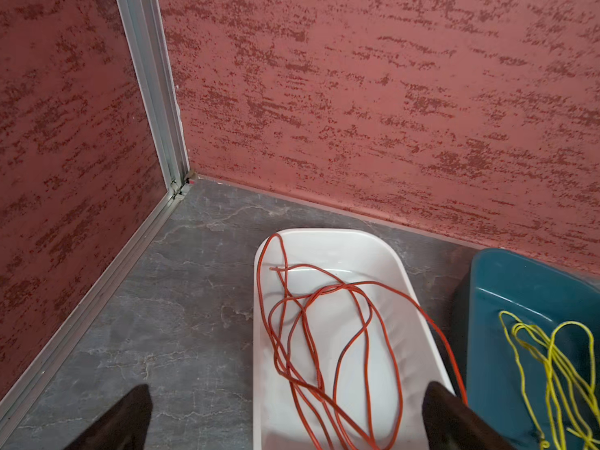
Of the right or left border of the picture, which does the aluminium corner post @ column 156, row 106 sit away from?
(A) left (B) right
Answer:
(B)
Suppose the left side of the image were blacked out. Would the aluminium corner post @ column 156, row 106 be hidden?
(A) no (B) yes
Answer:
(B)
